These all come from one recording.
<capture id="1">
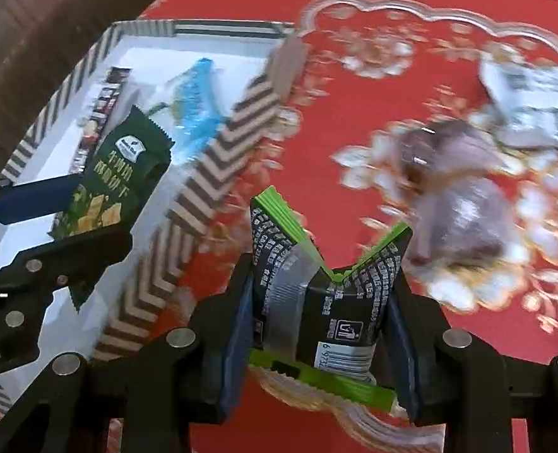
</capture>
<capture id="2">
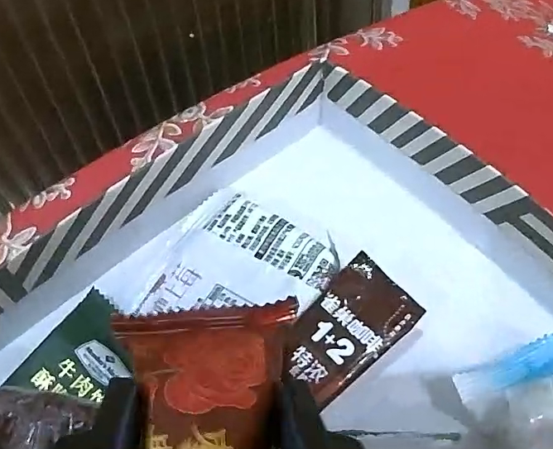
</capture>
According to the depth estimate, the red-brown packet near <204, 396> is four inches from the camera.
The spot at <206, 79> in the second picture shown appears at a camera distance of twenty inches.
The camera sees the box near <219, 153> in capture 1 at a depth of nine inches.
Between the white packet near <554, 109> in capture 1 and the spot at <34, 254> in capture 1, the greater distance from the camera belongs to the white packet near <554, 109> in capture 1.
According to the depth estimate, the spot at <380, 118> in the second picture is eight inches from the camera.
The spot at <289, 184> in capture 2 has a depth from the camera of eight inches.
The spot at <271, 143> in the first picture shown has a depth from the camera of ten inches.
